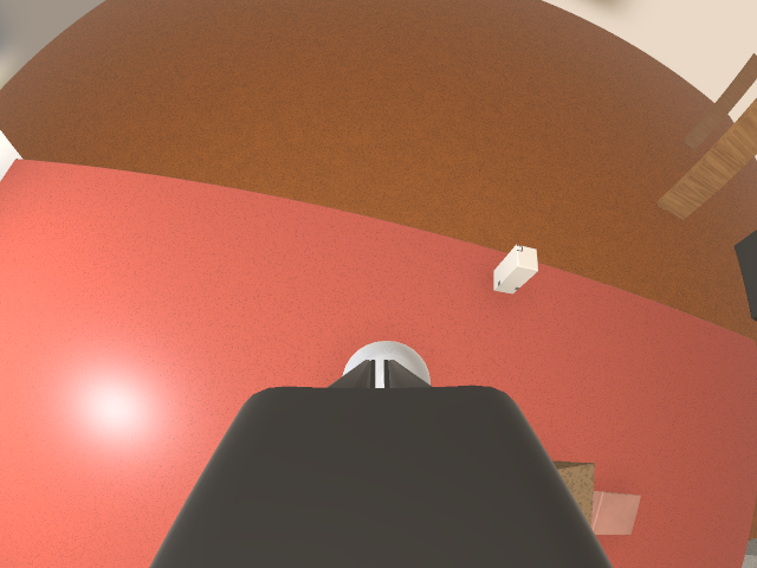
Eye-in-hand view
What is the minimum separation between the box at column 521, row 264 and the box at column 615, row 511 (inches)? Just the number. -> 8.8
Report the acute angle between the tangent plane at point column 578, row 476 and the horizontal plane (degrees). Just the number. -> 0
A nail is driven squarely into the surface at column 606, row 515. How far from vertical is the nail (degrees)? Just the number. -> 0
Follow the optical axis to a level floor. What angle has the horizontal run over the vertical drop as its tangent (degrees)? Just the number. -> 24
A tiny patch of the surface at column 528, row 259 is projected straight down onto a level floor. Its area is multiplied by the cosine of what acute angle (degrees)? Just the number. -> 0
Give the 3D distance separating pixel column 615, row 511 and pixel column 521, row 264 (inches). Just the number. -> 10.5
